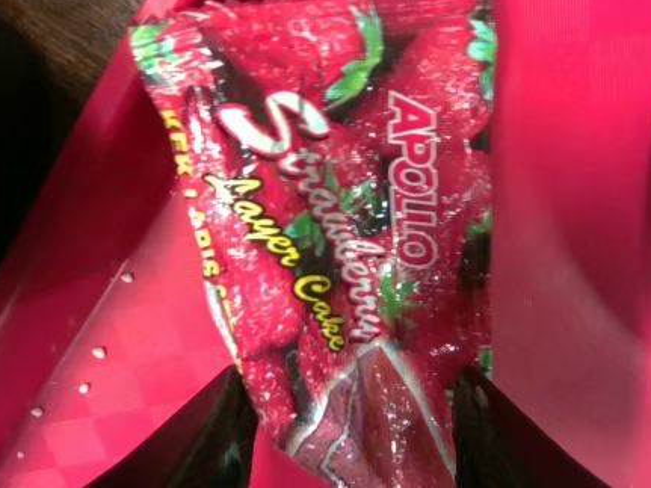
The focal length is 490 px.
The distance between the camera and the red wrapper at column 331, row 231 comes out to 7.6 centimetres.
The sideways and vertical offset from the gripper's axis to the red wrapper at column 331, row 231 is 0.3 centimetres to the left and 3.6 centimetres up.
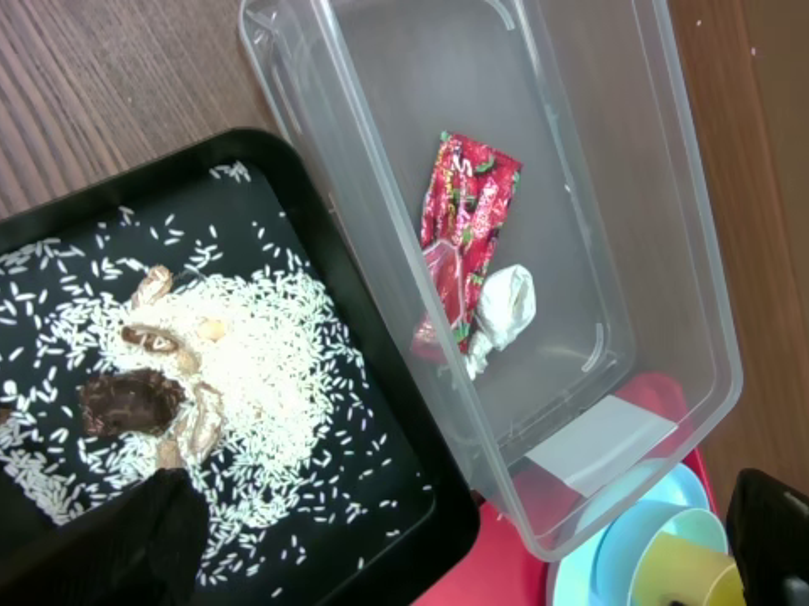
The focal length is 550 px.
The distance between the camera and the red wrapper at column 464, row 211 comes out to 33.7 centimetres.
